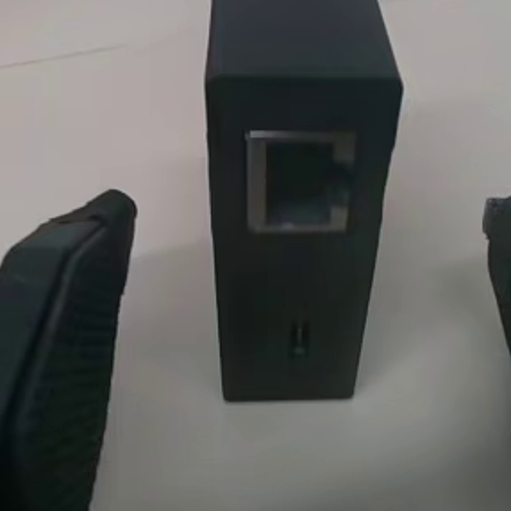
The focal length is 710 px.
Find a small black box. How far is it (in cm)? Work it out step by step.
Position in the image: (302, 77)
Endpoints: (209, 151), (390, 151)
Span in the image = 390 - 209 = 181 px
Actual span ~ 2.0 cm
Distance from the camera = focal length * actual span / span in the image = 710 * 2.0 / 181 = 7.8 cm
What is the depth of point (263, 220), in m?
0.084
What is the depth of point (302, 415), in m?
0.101
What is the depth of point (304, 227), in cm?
8.4
